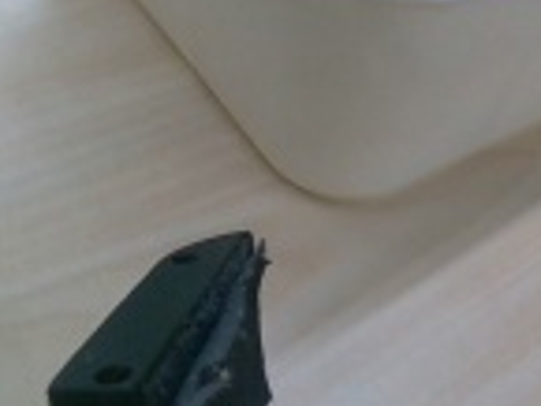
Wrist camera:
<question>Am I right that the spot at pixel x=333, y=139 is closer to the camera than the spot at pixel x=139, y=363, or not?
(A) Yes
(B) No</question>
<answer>(B) No</answer>
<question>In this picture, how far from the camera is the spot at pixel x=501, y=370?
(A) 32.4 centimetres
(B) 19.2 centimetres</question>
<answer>(B) 19.2 centimetres</answer>
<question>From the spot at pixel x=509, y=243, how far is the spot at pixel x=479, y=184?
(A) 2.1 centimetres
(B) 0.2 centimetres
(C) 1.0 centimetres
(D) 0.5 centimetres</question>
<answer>(A) 2.1 centimetres</answer>
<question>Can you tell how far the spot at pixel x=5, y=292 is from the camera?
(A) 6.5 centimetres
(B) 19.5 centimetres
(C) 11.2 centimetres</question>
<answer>(B) 19.5 centimetres</answer>
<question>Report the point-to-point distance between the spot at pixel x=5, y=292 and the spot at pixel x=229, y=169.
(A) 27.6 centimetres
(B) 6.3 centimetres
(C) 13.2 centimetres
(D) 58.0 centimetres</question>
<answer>(B) 6.3 centimetres</answer>
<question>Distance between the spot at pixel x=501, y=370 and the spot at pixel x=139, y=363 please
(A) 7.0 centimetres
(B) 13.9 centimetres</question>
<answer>(B) 13.9 centimetres</answer>
